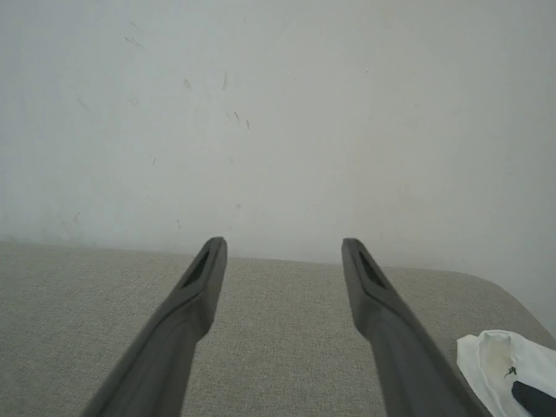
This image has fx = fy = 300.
Is the point at column 301, row 362 further away from the camera than the point at column 504, row 305? no
Find the distance between the point at column 212, row 205 and the camera. Round it. Say it as you would aloud. twenty-three inches
How do the point at column 266, row 4 and the point at column 193, row 136 compare, which is closer to the camera? the point at column 266, row 4
